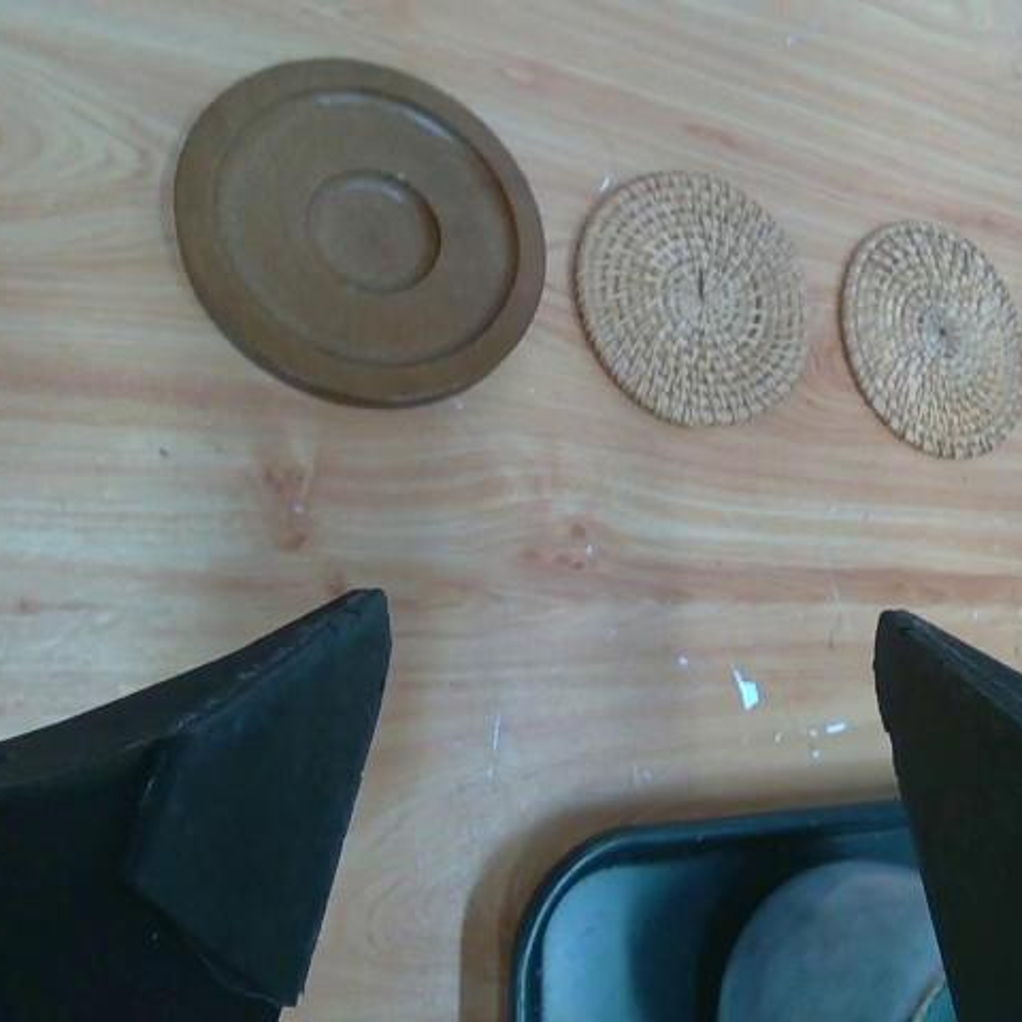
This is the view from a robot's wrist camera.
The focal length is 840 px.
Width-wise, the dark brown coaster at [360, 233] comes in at 10.9 cm.
